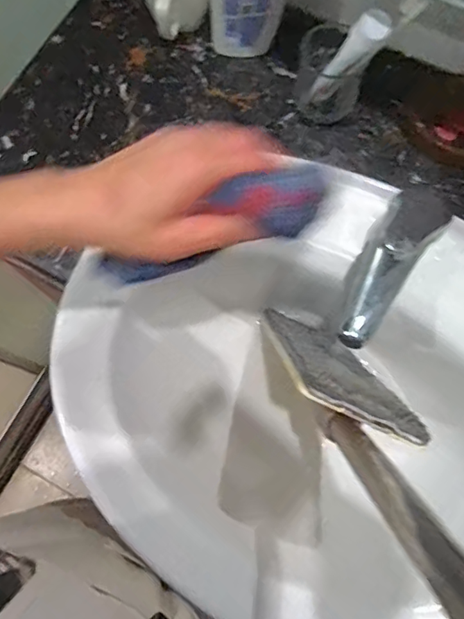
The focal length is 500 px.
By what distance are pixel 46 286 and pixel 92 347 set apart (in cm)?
12.1

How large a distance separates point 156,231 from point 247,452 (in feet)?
1.257

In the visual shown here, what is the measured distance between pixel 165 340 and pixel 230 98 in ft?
1.000

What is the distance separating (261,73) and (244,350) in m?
0.343

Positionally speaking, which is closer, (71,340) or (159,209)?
(159,209)

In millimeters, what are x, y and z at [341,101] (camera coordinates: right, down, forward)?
(123, -234, 558)

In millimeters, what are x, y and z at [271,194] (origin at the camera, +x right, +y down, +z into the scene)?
(21, -64, 276)

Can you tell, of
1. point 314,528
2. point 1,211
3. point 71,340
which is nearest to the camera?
point 1,211

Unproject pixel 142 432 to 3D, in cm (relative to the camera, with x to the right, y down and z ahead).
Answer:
(-9.3, 12.6, 51.9)

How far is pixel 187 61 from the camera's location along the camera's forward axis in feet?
2.027

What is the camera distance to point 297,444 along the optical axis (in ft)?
1.974

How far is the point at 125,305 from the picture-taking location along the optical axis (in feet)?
1.739

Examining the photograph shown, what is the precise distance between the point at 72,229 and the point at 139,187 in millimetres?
45

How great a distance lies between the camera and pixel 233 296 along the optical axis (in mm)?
656

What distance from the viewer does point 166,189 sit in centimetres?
27.5

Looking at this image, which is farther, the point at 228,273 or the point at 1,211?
the point at 228,273

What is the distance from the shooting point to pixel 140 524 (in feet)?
1.603

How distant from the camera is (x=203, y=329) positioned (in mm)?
619

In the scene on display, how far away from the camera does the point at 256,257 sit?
54.4 cm

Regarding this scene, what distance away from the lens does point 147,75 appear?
609 millimetres

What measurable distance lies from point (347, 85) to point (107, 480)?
483 millimetres

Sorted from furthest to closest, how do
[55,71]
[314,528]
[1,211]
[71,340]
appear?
[55,71] > [314,528] > [71,340] > [1,211]
